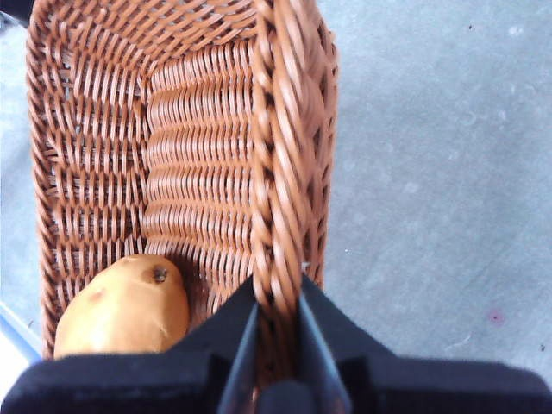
Along the camera's viewing axis, the potato near [126, 307] is 0.19 m out.
From the viewpoint of this photo, point [461, 335] is 0.31 m away.
The range from the camera to point [499, 24] is 0.38 m.
Judging by eye, point [378, 269] is 0.34 m from the camera.
From where the picture was taken, point [101, 114] is about 0.25 m away.
